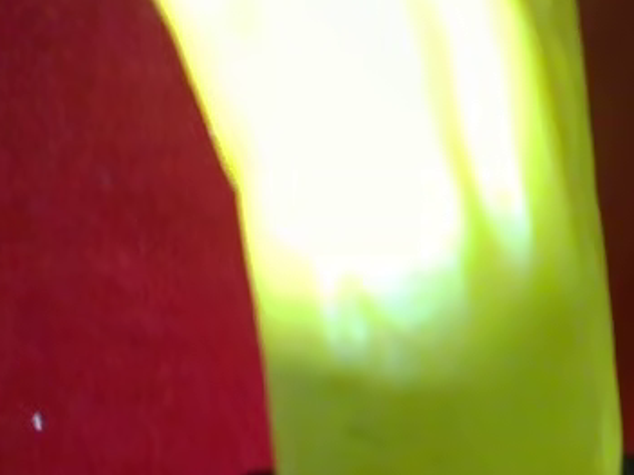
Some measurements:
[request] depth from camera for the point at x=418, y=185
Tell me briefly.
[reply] Approximately 8.8cm.
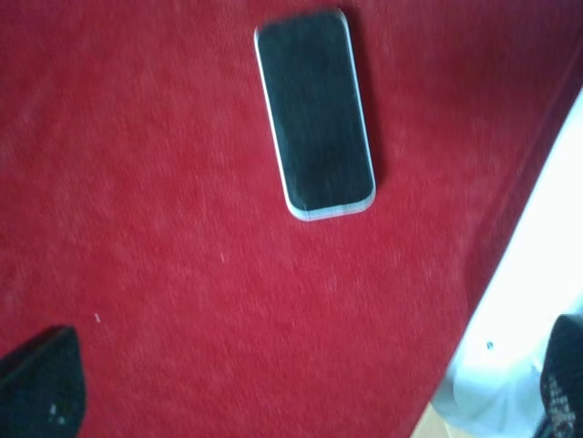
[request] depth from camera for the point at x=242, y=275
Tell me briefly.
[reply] Approximately 31.6cm.
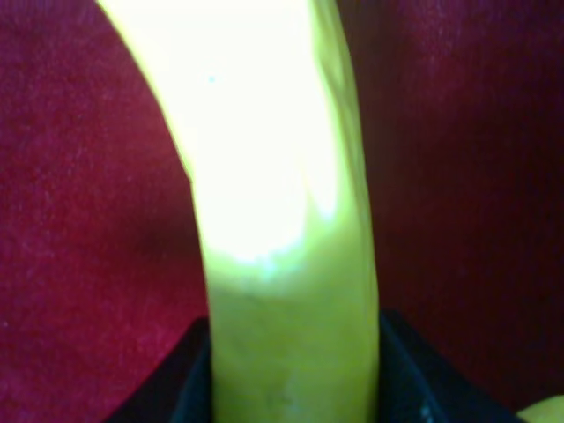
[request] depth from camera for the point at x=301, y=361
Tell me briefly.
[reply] Approximately 8.7cm.
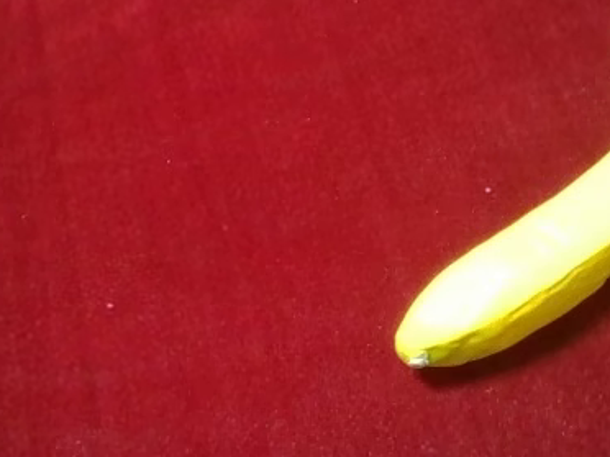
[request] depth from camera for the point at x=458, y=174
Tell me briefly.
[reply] Approximately 42.3cm.
